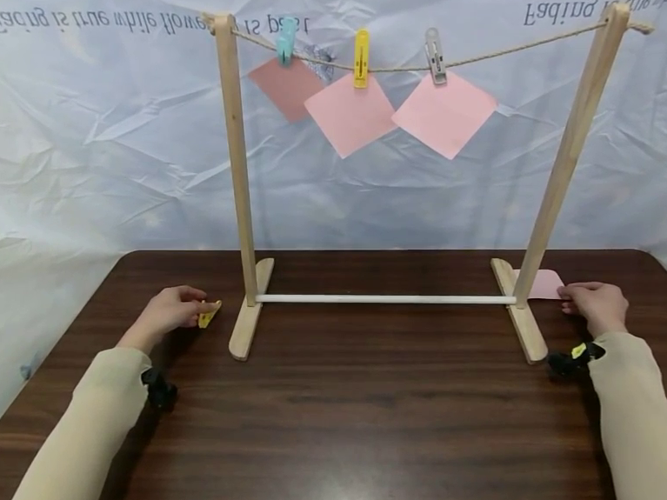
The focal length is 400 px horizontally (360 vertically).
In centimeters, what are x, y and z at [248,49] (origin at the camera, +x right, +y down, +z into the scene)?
(-9.9, -25.9, 45.8)

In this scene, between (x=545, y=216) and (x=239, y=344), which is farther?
(x=239, y=344)

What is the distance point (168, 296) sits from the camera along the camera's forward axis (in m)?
0.60

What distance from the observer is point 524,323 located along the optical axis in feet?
1.95

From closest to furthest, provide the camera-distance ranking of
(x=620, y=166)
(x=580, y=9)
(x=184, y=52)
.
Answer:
(x=580, y=9) → (x=184, y=52) → (x=620, y=166)

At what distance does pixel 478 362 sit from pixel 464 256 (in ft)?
0.82

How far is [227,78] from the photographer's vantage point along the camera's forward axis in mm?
400

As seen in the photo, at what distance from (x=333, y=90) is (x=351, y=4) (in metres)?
0.11

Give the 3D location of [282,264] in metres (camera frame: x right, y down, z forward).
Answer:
(-0.094, 0.028, 0.750)

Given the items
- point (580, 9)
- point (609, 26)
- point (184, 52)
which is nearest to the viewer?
point (609, 26)

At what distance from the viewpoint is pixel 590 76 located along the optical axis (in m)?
0.36

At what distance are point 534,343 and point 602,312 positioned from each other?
100 mm

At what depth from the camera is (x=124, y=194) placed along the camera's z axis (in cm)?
67.5

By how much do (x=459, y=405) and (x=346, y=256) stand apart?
1.151ft

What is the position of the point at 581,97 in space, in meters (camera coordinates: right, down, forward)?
(0.244, -0.167, 0.378)

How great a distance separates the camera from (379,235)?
2.378ft

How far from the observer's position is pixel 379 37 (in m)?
0.43

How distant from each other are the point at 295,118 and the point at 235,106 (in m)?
0.07

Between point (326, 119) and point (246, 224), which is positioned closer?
point (326, 119)

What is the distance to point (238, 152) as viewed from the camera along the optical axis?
0.46 meters

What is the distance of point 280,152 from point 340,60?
0.17 meters

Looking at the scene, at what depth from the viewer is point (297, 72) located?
1.333 ft
